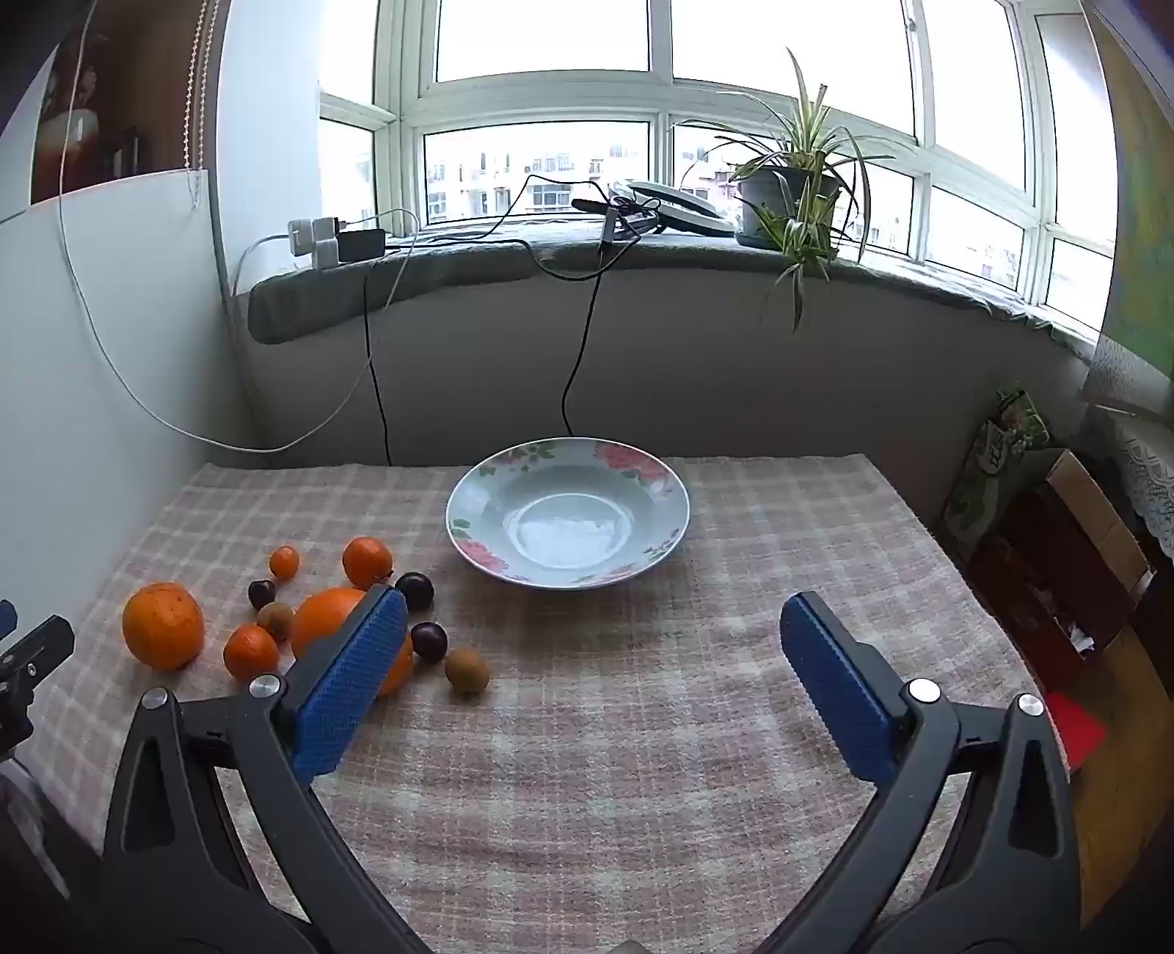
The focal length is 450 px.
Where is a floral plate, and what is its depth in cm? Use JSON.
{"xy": [470, 489], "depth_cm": 35.2}
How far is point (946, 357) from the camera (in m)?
0.513
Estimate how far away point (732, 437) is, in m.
0.576
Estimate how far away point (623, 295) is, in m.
0.482
